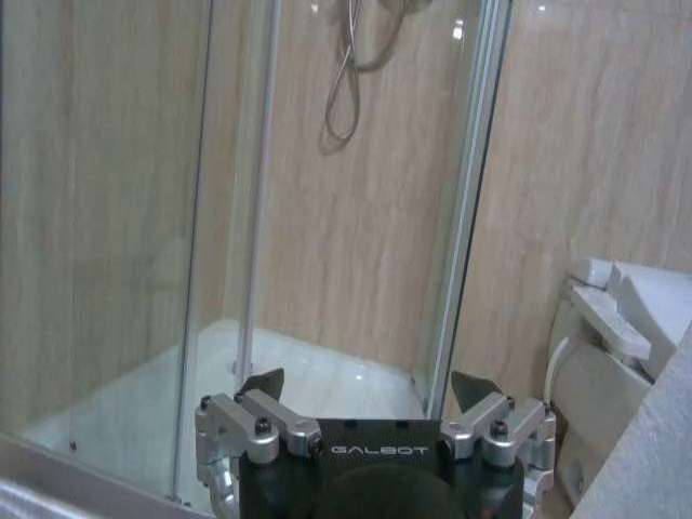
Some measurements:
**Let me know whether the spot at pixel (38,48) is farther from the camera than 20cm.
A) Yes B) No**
A) Yes

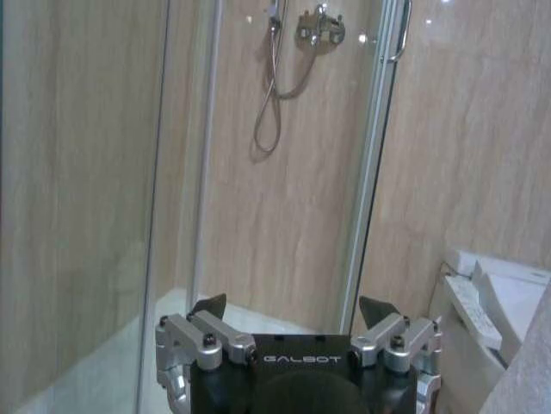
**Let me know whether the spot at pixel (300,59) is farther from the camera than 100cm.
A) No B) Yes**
B) Yes

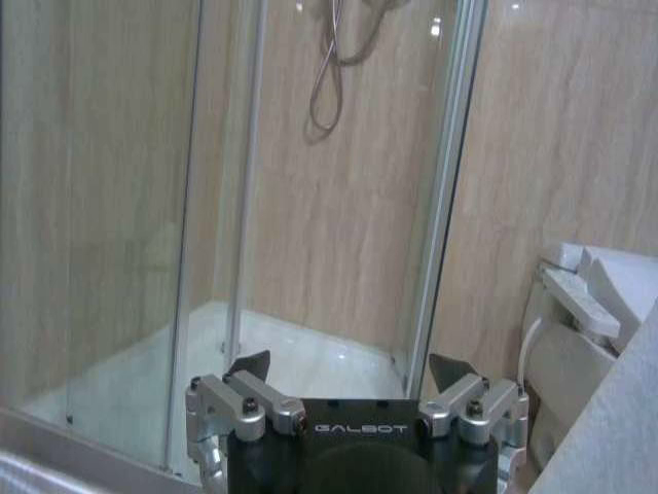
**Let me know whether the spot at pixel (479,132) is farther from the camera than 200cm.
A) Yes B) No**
B) No

